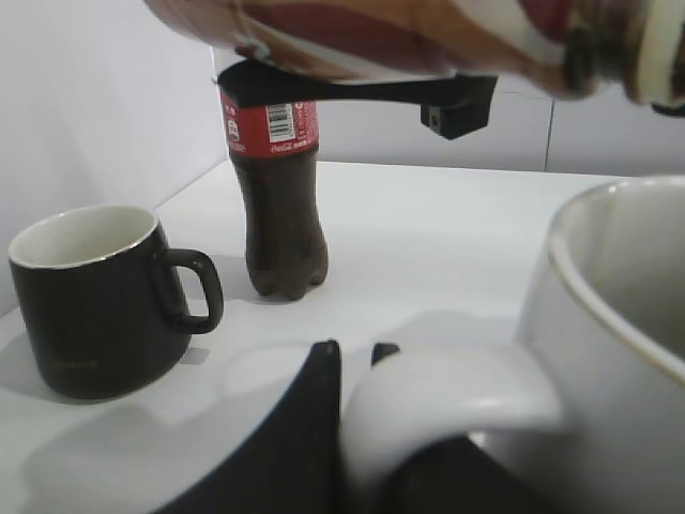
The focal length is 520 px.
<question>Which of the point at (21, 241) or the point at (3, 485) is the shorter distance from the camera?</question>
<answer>the point at (3, 485)</answer>
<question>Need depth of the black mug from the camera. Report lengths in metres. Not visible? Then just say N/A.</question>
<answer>0.281 meters</answer>
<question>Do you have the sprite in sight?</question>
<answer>no</answer>
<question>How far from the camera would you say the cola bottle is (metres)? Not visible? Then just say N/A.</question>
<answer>0.349 meters</answer>
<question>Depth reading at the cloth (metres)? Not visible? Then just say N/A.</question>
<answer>N/A</answer>
